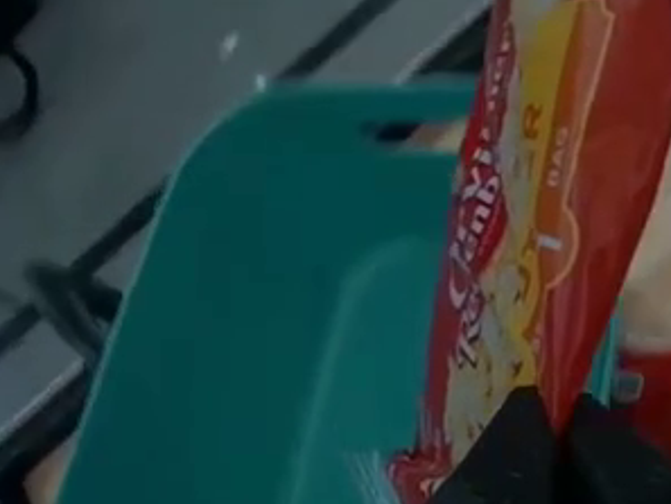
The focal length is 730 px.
**Question:** Say how far the point at column 319, row 143 is from the point at column 10, row 473.
[A] 0.18m
[B] 0.43m
[C] 0.68m
[D] 0.28m
**Answer:** D

**Question:** Which is nearer to the camera, would you say: the point at column 10, row 473 or the point at column 319, row 143?
[A] the point at column 319, row 143
[B] the point at column 10, row 473
**Answer:** A

**Question:** Where along the depth axis is the point at column 86, row 14, counting from the camera?
[A] 1.36m
[B] 3.17m
[C] 2.07m
**Answer:** C

**Question:** Could you estimate how far the point at column 116, row 245 is from the camera?
[A] 0.81m
[B] 1.68m
[C] 0.39m
**Answer:** B

**Question:** Relative to the camera, is the point at column 407, row 136 farther off than the point at column 602, row 107?
[A] Yes
[B] No
**Answer:** A

